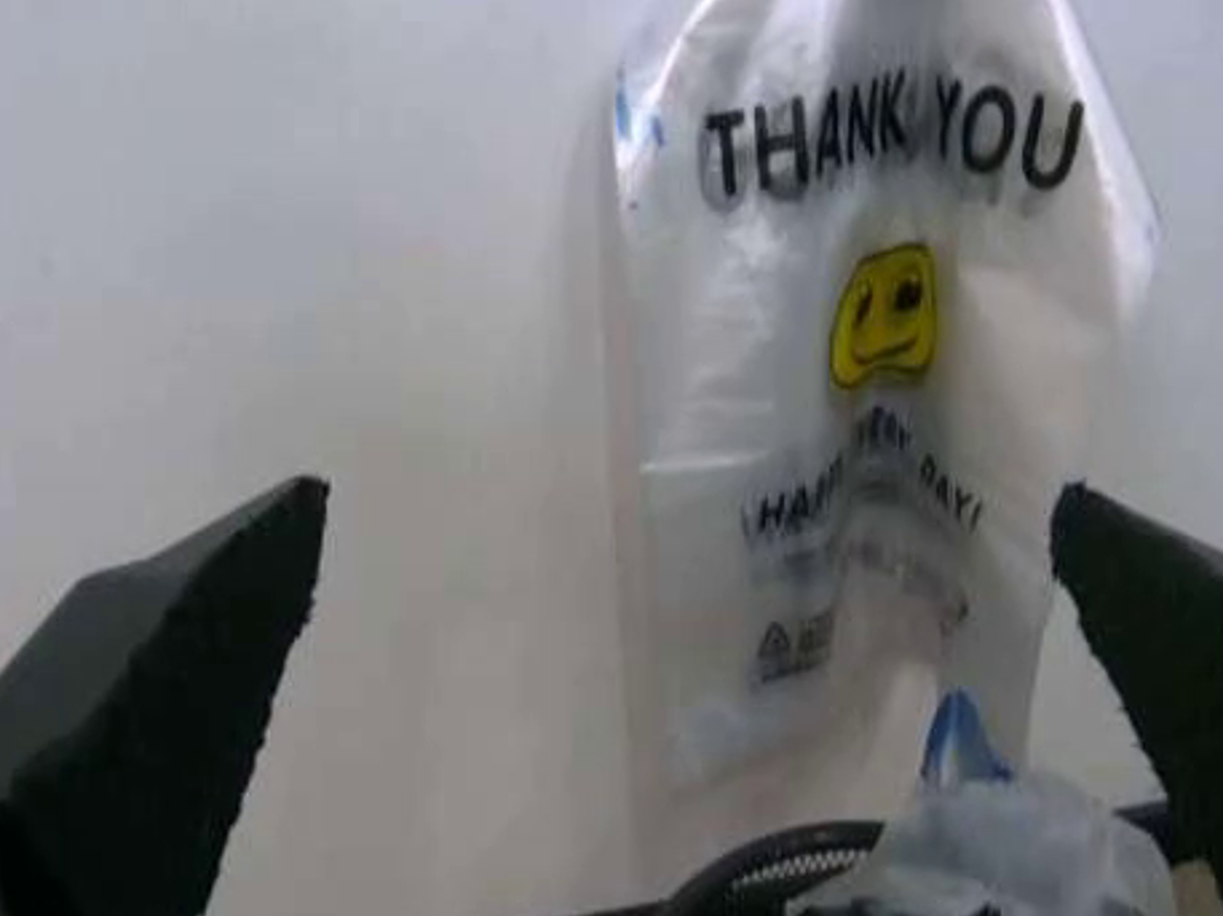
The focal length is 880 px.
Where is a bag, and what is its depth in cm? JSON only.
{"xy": [887, 231], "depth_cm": 46.7}
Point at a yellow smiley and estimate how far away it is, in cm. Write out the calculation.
Pixel: (887, 312)
Edges: (836, 316), (935, 316)
Apparent size = 935 - 836 = 99 px
Physical size ≈ 5.5 cm
Distance = focal length * physical size / apparent size = 880 * 5.5 / 99 = 48.9 cm
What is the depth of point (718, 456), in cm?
44.5
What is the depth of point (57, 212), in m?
0.389
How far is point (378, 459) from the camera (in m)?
0.461
